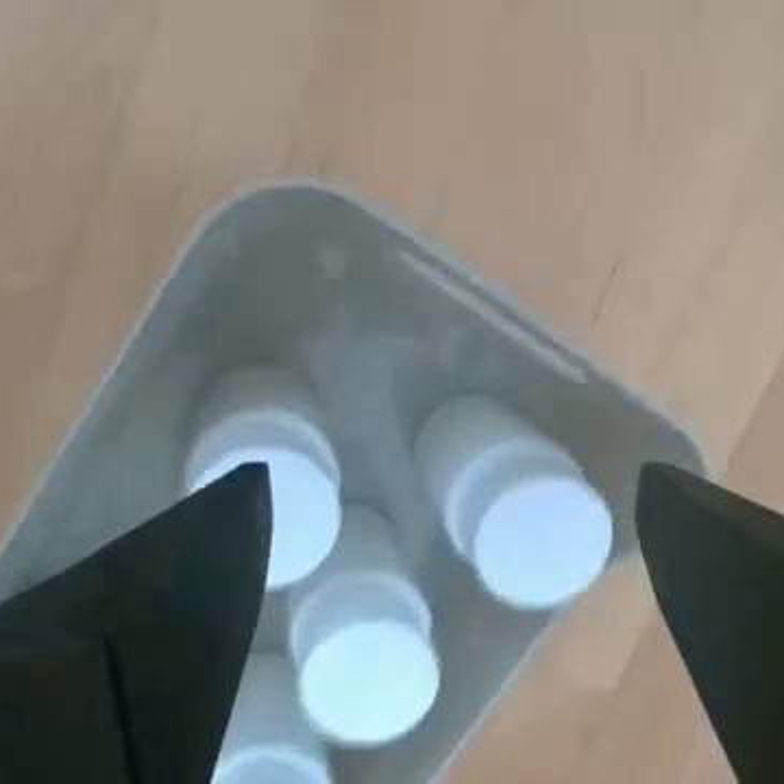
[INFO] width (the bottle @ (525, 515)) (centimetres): 4
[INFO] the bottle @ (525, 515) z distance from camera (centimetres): 17
